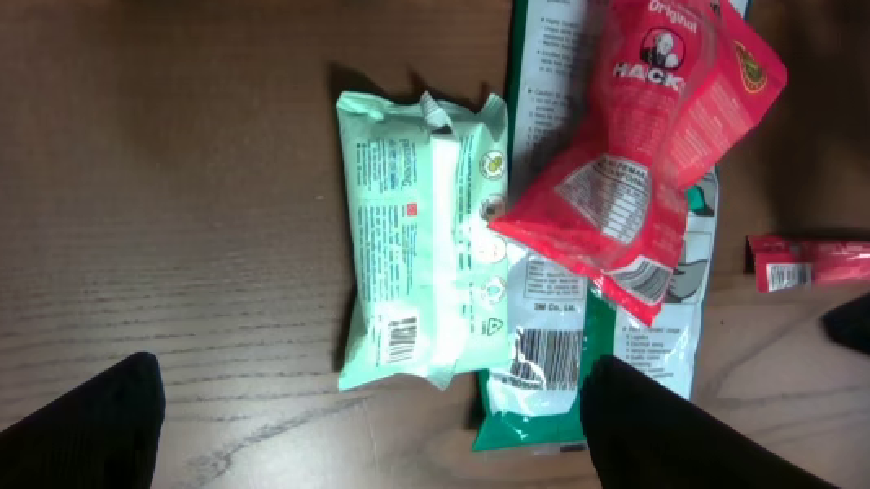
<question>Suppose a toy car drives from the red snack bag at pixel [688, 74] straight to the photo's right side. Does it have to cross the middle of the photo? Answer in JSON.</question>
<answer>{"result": "no"}</answer>
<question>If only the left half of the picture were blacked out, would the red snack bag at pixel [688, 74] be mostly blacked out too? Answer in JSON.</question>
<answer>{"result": "no"}</answer>
